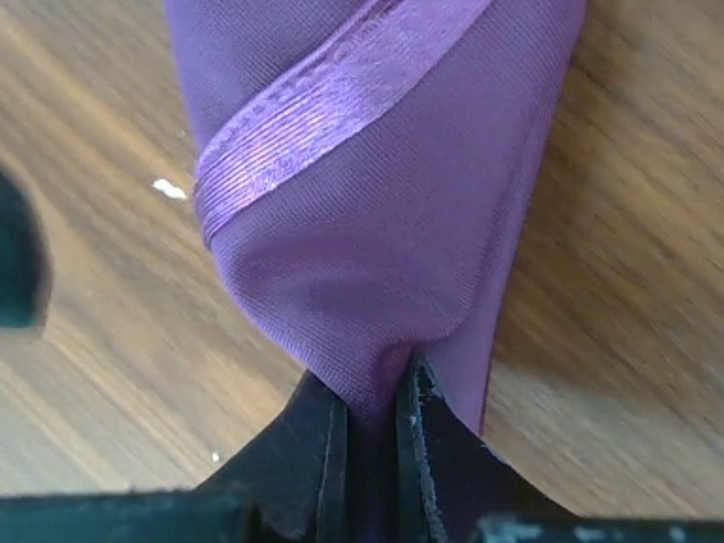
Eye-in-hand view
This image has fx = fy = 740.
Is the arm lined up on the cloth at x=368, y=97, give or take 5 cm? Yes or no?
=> No
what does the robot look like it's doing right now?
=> It seems to be gripping a piece of fabric, maybe to fold or move it.
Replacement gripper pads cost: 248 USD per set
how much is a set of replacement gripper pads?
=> A set of replacement gripper pads costs 248 USD.
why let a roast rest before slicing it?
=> Resting helps the meat hold on to its juices, so less runs out when you cut it.
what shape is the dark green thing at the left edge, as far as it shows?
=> rounded on its right side
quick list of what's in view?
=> A folded purple cloth with a shiny band, dark gripper fingers, a wood-grain surface, a small white speck and a blurry dark green object at the left edge.
